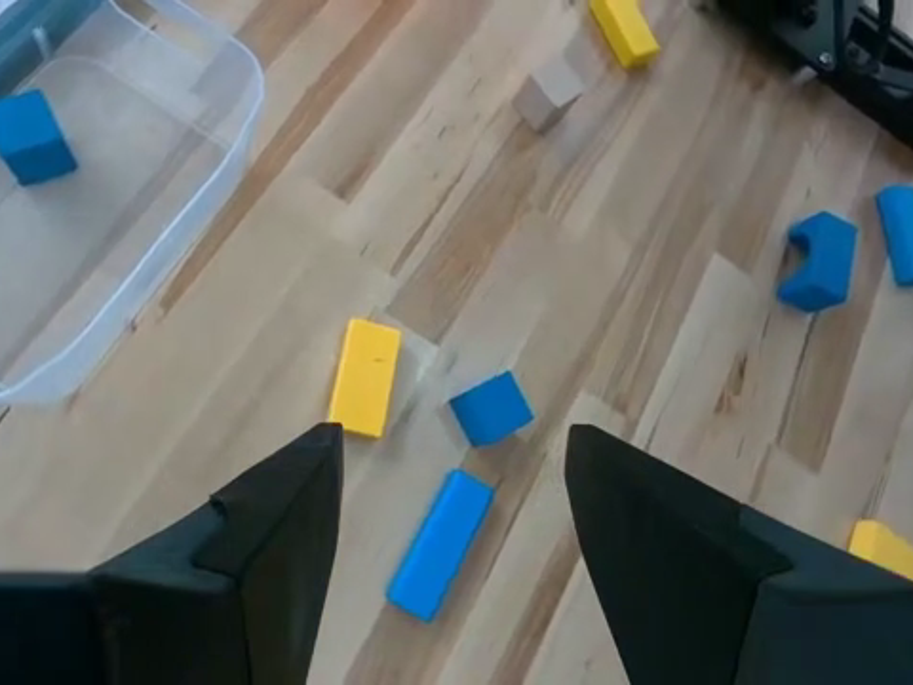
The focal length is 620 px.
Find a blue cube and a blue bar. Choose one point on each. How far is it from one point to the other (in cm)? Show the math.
Blue cube: pixel (491, 408), depth ≈ 32.9 cm
Blue bar: pixel (440, 543), depth ≈ 32.0 cm
Gap in the image plane ≈ 7.5 cm
Depth gap = 32.9 - 32.0 = 0.9 cm
Total distance = sqrt(gap in the image plane^2 + depth gap^2) = sqrt(7.5^2 + 0.9^2) = 7.6 cm
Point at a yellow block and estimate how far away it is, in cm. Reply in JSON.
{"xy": [366, 373], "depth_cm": 33.1}
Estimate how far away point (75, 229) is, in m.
0.322
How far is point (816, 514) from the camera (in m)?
0.401
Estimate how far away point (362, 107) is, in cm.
38.3
